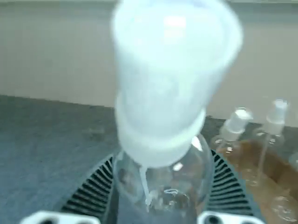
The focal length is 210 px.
Q: Quick one: point column 287, row 56 nearer the lens than point column 21, row 34?
A: Yes.
Q: Quick one: point column 20, row 91 nearer the lens than point column 49, row 131?
A: No.
Q: How far are point column 33, row 105 and point column 4, row 33 from each other (mm)?
A: 191
